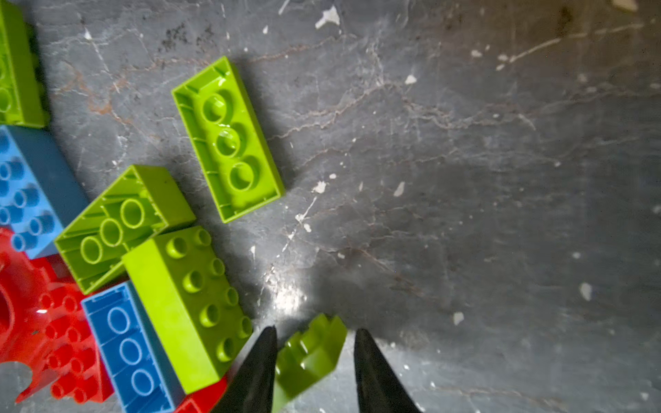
**After turning the image 90 degrees counterclockwise, is the thick green brick located at (186, 307) below or above the small green brick located at (311, 357)?**
below

**If a sheet slid horizontally across the camera's lens and covered the small green brick located at (311, 357) before the thick green brick located at (186, 307), which side did it come in from, right or left?**
right

